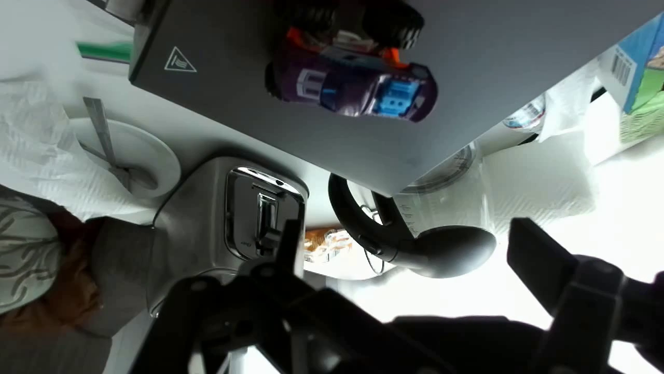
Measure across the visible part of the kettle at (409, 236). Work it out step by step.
Real size ~ 18.7 cm
Endpoints: (333, 208), (482, 263)
Apparent size = sqrt((482 - 333)**2 + (263 - 208)**2) = 159 px
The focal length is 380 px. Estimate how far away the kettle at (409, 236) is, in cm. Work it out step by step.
Distance = focal length * real size / apparent size = 380 * 18.7 / 159 = 44.7 cm
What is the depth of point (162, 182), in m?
0.590
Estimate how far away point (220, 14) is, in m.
0.181
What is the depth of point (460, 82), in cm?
22.3
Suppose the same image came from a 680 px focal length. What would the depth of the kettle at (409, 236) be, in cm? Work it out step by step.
Distance = focal length * real size / apparent size = 680 * 18.7 / 159 = 80.0 cm
